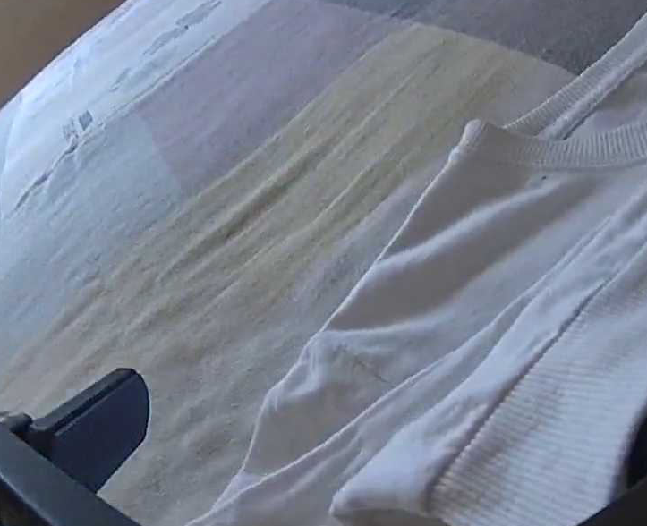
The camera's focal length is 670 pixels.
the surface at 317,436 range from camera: 0.216 m.
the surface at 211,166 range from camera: 0.404 m.
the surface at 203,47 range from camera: 0.601 m.
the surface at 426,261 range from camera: 0.237 m.
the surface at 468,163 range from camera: 0.258 m.
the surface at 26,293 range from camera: 0.434 m.
